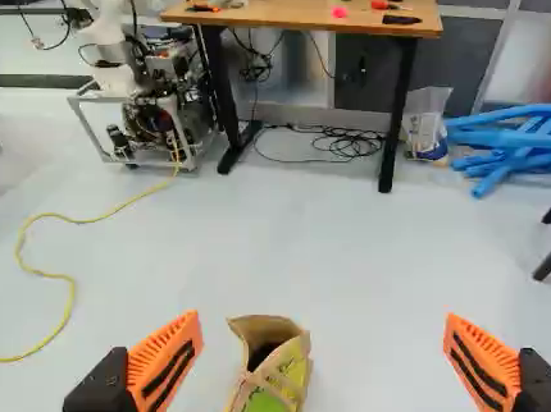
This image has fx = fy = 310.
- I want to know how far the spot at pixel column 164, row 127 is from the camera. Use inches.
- 62.8 in
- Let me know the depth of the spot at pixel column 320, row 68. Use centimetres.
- 183.1 cm
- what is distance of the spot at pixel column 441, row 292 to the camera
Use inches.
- 41.9 in
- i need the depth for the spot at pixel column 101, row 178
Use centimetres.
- 188.4 cm
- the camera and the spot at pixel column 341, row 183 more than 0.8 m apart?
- yes
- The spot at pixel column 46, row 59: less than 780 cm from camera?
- yes
